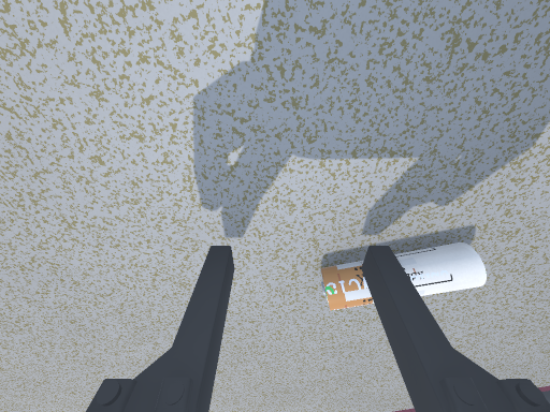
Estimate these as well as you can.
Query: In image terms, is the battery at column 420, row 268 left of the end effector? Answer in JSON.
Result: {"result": false}
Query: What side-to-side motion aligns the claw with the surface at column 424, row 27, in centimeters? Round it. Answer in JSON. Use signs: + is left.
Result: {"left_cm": -3}
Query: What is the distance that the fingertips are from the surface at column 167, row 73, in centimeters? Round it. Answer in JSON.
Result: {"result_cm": 8}
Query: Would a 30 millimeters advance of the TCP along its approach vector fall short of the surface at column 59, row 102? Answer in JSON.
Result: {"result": false}
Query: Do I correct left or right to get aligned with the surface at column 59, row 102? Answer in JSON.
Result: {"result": "left"}
